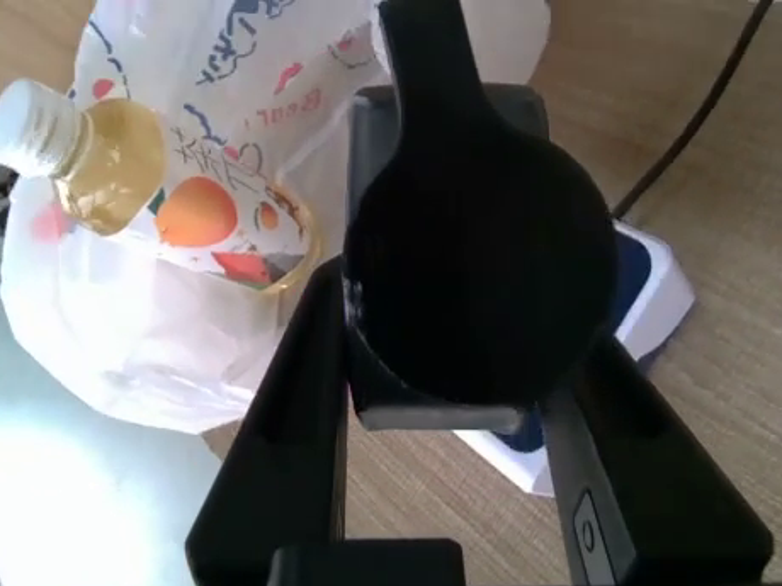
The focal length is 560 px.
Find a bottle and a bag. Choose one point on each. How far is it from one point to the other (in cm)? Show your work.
Bottle: at (235, 228), depth ~ 29.6 cm
Bag: at (152, 333), depth ~ 32.6 cm
Difference across the image ~ 8.2 cm
Depth difference = 32.6 - 29.6 = 3.0 cm
Distance = sqrt(difference across the image**2 + depth difference**2) = sqrt(8.2**2 + 3.0**2) = 8.7 cm
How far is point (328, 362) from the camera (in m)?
0.098
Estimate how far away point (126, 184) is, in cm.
25.1
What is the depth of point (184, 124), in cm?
30.5
